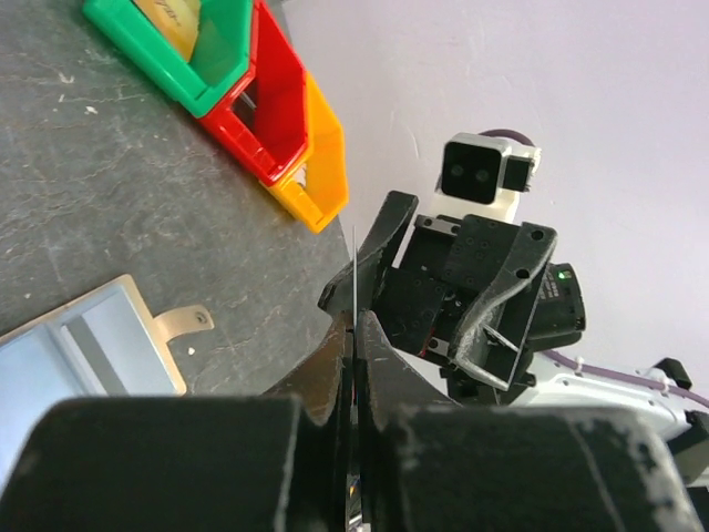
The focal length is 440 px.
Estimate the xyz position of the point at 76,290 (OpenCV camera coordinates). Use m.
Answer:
(-0.185, 0.015, 0.280)

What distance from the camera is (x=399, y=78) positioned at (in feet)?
2.593

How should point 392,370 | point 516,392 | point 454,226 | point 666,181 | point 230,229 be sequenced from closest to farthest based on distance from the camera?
point 392,370 → point 454,226 → point 516,392 → point 230,229 → point 666,181

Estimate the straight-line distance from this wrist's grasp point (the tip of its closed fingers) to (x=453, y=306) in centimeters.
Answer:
14.7

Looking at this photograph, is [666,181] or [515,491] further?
[666,181]

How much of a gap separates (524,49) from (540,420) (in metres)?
0.837

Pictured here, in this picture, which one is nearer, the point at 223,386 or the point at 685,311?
the point at 223,386

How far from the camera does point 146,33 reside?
34.1cm

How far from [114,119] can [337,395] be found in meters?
0.358

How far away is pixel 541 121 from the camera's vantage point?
2.403ft

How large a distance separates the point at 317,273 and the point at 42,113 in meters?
0.408

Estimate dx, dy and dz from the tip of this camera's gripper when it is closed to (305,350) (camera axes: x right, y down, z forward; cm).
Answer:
(-7.0, 8.7, 40.7)

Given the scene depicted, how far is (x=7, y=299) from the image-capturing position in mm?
240

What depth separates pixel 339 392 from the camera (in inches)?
3.22

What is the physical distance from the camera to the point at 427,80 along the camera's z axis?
0.778m

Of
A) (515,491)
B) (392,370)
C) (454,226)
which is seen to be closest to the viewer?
(515,491)

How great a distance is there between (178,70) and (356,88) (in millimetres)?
492

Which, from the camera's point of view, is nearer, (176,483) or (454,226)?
(176,483)

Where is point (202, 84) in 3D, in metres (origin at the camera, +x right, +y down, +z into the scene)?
(-0.146, -0.167, 0.396)

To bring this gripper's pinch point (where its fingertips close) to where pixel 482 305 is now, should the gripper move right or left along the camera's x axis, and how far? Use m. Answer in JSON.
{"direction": "right", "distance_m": 0.062}

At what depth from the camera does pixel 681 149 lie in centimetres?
67.7

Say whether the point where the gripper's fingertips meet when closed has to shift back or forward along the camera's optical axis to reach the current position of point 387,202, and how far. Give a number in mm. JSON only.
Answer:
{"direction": "forward", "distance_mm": 147}

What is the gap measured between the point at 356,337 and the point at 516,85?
0.750 meters

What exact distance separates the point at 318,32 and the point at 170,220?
23.87 inches

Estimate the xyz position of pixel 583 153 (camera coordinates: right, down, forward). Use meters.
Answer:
(0.371, -0.190, 0.719)

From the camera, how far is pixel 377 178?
2.676 ft

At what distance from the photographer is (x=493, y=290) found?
22.5 cm
